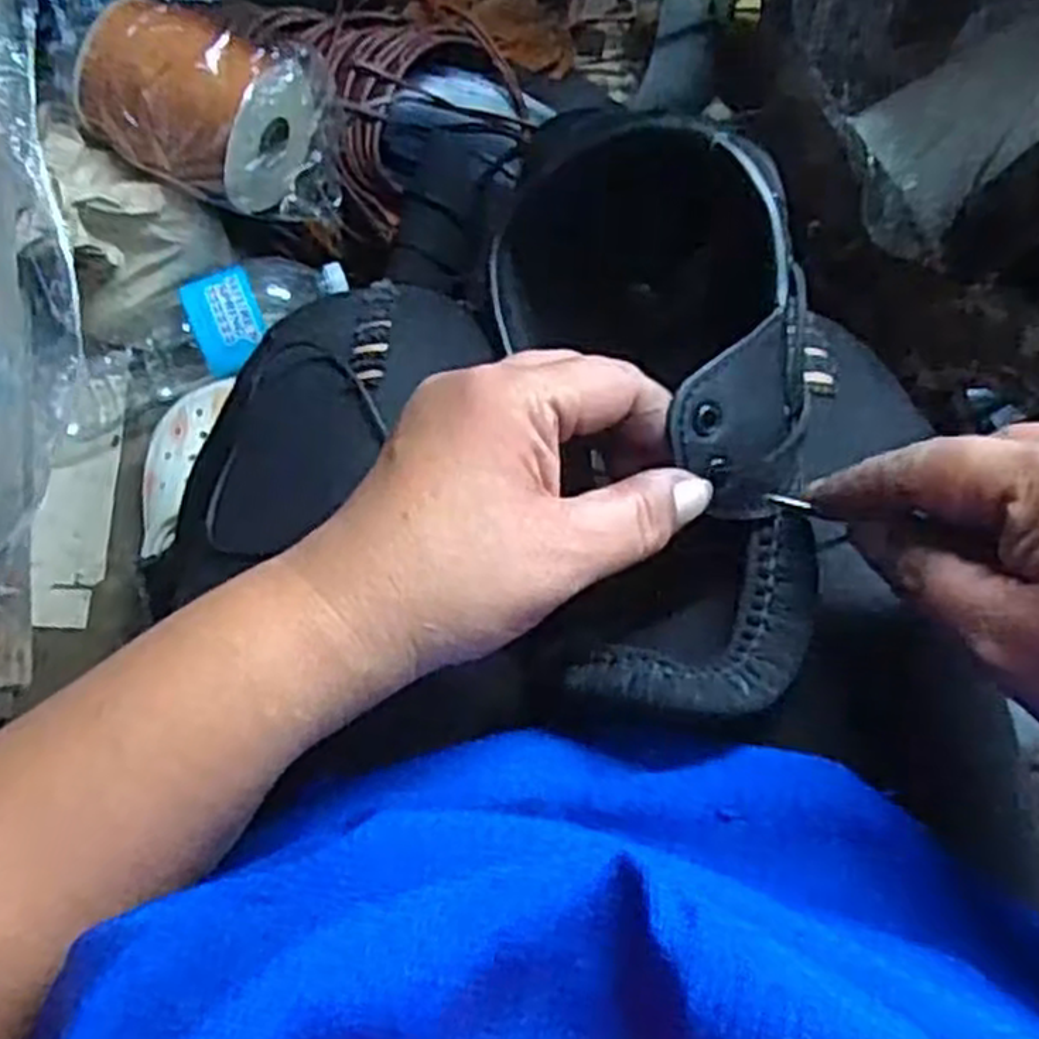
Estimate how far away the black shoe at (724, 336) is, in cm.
33.2
